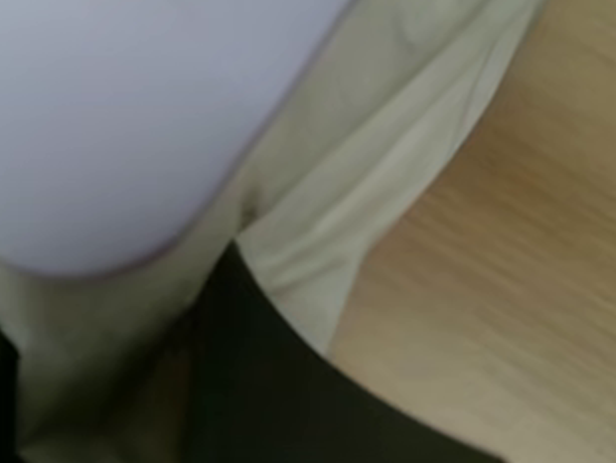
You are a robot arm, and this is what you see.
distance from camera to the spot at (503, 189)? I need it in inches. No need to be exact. roughly 6 in
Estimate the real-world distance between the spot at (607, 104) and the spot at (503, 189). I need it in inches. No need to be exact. roughly 1 in
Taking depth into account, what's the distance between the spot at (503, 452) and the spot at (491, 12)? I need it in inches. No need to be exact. roughly 3 in
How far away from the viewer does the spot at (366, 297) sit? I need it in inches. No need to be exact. roughly 6 in
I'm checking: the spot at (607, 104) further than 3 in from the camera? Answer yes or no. yes
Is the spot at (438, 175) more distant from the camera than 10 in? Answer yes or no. no
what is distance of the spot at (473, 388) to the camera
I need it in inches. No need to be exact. roughly 6 in
